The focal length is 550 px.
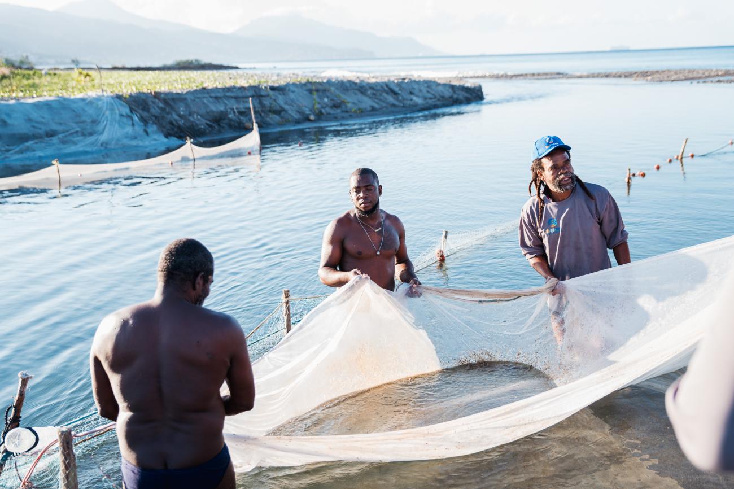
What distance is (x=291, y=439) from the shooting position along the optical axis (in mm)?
3199

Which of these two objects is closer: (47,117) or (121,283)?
(121,283)

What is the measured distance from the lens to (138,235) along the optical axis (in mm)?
12539

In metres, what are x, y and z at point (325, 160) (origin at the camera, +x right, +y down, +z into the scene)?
(-1.66, -3.35, 21.98)

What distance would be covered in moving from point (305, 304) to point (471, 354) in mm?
3861

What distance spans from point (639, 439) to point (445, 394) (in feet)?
5.13

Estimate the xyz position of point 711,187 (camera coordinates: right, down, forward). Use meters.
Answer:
(9.04, -1.49, 14.47)

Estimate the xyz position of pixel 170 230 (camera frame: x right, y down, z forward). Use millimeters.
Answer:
(-4576, -336, 12844)

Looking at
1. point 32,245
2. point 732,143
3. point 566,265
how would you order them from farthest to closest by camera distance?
point 732,143
point 32,245
point 566,265

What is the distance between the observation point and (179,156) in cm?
2133

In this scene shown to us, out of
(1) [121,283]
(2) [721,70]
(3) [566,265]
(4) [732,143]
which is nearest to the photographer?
(3) [566,265]

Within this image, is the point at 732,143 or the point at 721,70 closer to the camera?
the point at 732,143

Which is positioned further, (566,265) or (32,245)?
(32,245)

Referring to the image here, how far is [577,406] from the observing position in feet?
11.7

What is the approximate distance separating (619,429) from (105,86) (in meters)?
35.0

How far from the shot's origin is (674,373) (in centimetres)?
528

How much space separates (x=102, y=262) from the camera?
10.7 metres

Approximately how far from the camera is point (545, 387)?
4598mm

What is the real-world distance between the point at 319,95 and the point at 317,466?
117 feet

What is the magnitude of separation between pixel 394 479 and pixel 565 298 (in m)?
1.90

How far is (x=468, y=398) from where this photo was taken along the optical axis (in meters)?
4.77

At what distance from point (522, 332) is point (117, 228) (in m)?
11.2

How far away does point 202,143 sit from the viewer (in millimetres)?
28641
